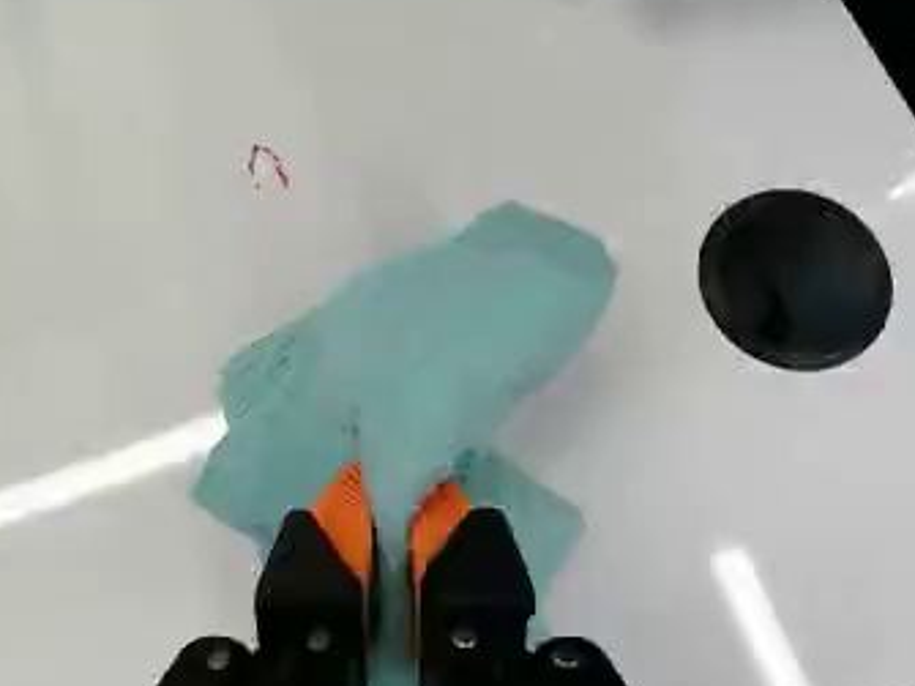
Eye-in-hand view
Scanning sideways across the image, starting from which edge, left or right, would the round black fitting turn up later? left
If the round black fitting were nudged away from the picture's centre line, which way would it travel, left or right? right
